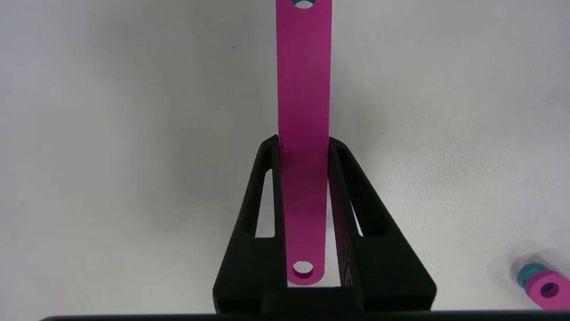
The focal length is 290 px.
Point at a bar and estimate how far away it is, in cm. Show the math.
Position in the image: (303, 89)
Endpoints: (279, 142), (328, 142)
Apparent size = 328 - 279 = 49 px
Real size ~ 2.0 cm
Depth = focal length * real size / apparent size = 290 * 2.0 / 49 = 11.8 cm
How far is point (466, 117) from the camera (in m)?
0.144
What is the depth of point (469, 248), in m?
0.159
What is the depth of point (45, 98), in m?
0.151
